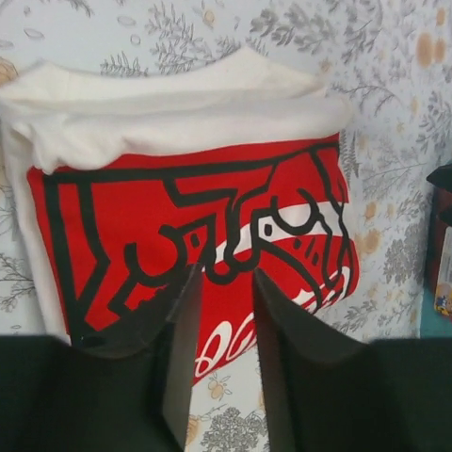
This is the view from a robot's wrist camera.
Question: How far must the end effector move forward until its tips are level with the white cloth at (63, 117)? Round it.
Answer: 0.09 m

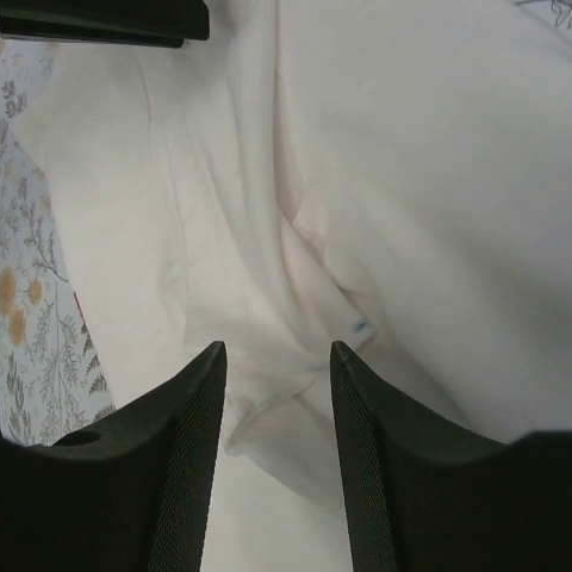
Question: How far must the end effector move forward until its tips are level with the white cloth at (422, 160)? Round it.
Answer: 0.06 m

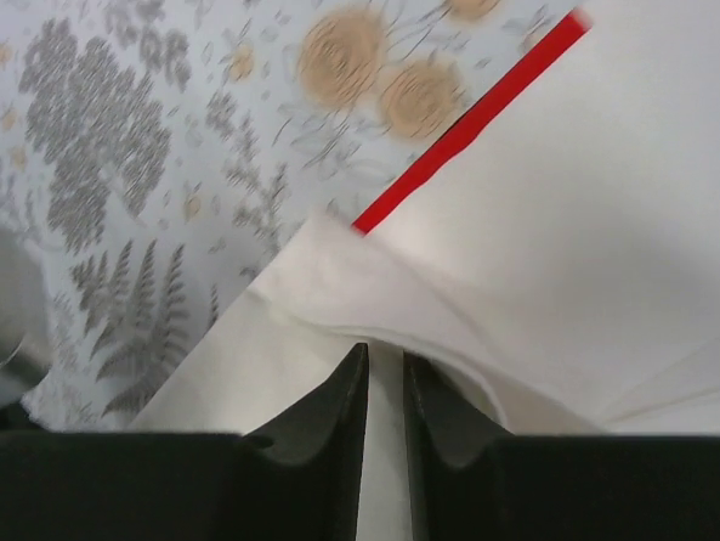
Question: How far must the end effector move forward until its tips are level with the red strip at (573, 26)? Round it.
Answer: 0.07 m

